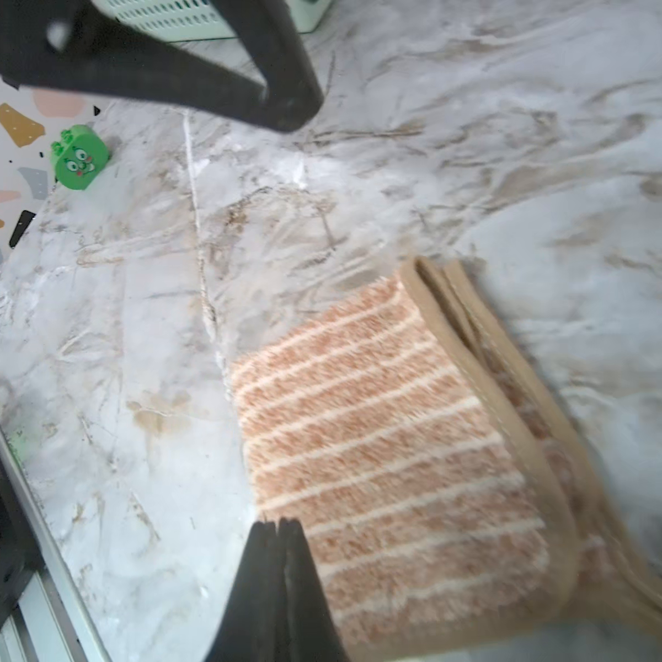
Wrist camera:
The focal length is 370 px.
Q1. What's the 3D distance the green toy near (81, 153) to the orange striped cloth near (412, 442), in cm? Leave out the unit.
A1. 42.3

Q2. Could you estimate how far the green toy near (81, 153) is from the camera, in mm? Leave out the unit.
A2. 398

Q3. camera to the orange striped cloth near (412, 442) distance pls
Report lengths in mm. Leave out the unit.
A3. 156

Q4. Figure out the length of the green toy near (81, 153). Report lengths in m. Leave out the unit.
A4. 0.061

